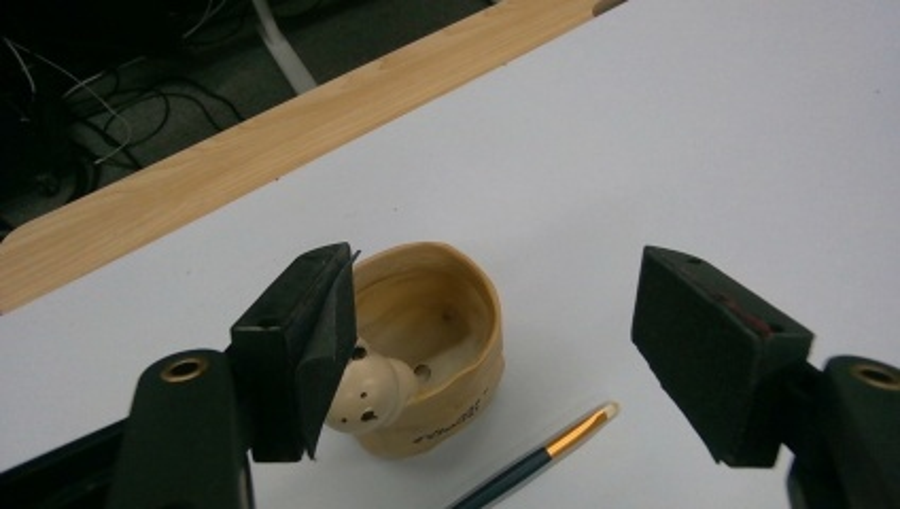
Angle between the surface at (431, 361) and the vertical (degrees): 86
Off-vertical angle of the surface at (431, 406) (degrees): 8
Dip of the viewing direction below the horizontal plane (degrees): 59
